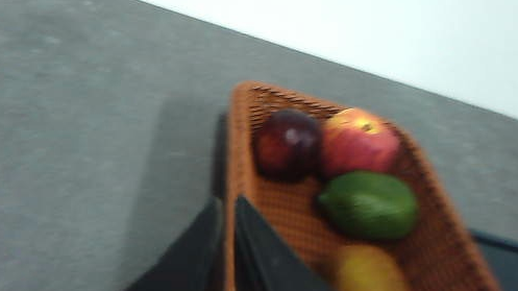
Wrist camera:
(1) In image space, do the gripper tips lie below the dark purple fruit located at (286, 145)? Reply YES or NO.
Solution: YES
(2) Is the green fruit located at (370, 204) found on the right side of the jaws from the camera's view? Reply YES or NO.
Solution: YES
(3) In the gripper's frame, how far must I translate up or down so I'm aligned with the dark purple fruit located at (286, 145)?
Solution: down: 11.0 cm
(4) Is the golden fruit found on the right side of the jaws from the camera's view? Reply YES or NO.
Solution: YES
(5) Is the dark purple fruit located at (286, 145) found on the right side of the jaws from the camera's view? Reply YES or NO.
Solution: YES
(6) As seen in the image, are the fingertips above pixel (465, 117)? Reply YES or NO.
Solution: NO
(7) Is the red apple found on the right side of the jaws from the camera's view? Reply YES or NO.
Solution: YES
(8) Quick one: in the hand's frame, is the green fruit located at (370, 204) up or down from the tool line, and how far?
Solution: down: 14.0 cm
